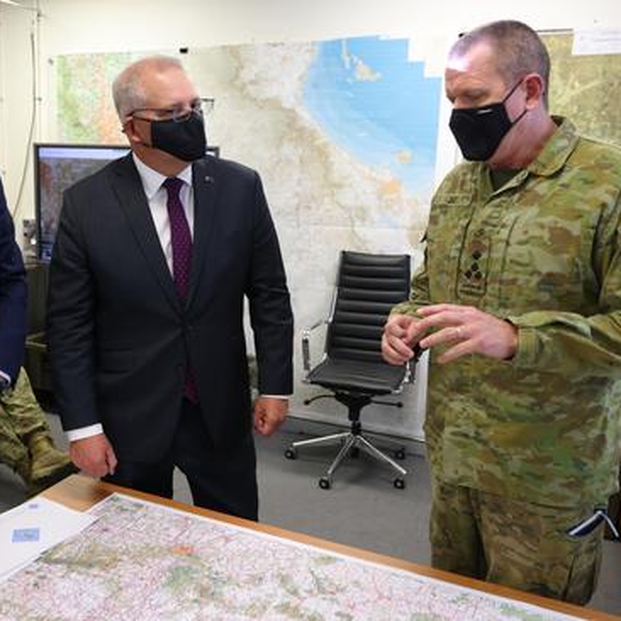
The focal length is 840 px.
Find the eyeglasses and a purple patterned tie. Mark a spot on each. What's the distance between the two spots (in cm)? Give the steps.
Eyeglasses: at (179, 112), depth: about 171.8 cm
Purple patterned tie: at (180, 258), depth: about 175.6 cm
Offset in the image plane: about 29.6 cm
Depth offset = 175.6 - 171.8 = 3.8 cm
Distance = sqrt(offset in the image plane^2 + depth offset^2) = sqrt(29.6^2 + 3.8^2) = 29.8 cm
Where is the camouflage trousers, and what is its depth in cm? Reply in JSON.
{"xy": [514, 543], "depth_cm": 147.3}
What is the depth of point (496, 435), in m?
1.48
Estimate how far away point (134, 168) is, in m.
1.78
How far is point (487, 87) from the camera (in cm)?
144.7
